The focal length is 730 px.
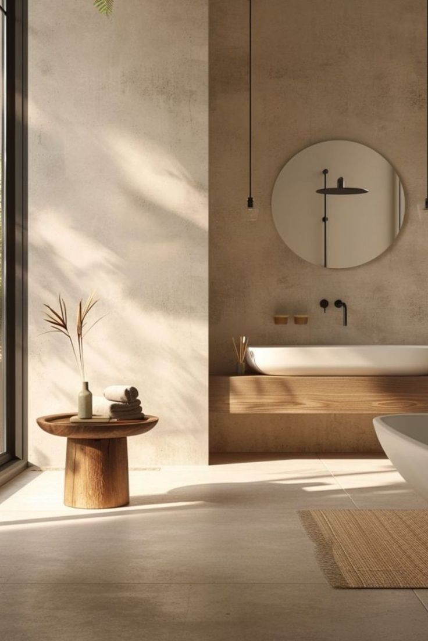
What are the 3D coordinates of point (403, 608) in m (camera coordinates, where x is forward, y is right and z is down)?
(2.17, 0.56, 0.85)

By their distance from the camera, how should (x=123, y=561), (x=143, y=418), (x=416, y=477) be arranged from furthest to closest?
(x=143, y=418), (x=123, y=561), (x=416, y=477)

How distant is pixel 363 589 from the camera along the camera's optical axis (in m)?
2.34

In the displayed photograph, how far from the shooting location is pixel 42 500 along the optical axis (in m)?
3.61

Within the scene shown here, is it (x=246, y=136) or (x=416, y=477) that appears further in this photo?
(x=246, y=136)

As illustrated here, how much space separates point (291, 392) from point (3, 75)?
99.2 inches

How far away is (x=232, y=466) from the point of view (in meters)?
4.52

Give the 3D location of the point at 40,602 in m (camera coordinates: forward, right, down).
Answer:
(2.22, -0.52, 0.86)

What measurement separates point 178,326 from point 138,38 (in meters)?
1.77

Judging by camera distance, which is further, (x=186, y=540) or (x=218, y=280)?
(x=218, y=280)

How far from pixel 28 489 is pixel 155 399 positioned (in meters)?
0.94

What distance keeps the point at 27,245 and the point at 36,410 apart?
99 cm

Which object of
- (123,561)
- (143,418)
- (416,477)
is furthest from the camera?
(143,418)

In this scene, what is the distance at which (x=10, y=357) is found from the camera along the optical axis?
14.3ft

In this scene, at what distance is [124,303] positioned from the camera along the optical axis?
443cm

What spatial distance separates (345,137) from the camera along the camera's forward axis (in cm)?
516

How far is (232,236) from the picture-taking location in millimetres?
5125

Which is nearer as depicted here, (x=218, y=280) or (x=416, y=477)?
(x=416, y=477)

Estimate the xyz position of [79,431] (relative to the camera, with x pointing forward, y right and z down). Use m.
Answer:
(3.27, -0.60, 0.49)

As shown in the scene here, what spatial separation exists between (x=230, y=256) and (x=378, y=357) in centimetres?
133

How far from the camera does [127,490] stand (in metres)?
3.52

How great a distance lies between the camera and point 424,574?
2.45m

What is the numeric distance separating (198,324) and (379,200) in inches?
65.2
